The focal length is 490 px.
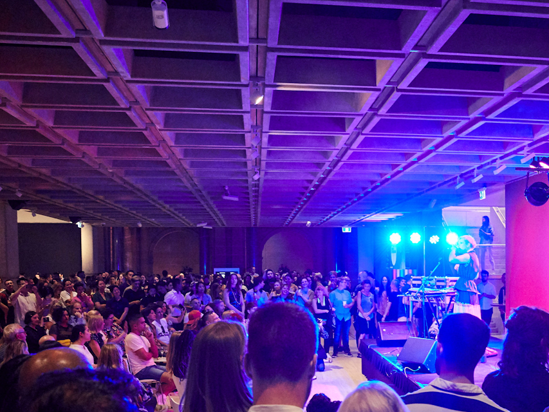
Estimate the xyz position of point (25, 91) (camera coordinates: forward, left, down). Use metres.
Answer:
(4.91, 2.40, -1.10)

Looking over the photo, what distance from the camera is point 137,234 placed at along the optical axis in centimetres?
2660

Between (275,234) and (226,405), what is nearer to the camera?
(226,405)

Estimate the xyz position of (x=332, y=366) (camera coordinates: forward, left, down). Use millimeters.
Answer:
(8971, -1072, 2963)

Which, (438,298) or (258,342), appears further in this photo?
(438,298)

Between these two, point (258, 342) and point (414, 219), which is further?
point (414, 219)

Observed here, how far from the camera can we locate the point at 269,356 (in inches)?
52.3

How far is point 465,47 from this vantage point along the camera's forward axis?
3.51 metres

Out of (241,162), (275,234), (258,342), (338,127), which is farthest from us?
(275,234)

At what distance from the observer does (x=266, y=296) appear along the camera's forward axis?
11222mm

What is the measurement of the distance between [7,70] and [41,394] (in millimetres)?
3727

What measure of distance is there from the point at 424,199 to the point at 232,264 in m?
15.5

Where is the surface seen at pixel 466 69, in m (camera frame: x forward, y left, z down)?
(4.39, -1.73, -1.23)

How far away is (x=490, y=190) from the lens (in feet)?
35.8

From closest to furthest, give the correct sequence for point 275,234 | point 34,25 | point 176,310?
1. point 34,25
2. point 176,310
3. point 275,234

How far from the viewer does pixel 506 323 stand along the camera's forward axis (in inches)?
101

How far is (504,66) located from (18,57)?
13.4ft

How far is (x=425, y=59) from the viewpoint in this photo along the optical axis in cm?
363

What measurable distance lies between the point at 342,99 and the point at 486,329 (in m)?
3.37

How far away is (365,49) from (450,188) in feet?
27.4

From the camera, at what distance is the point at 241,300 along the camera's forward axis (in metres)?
11.8

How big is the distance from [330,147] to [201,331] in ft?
15.6

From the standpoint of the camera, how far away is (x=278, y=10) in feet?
9.86
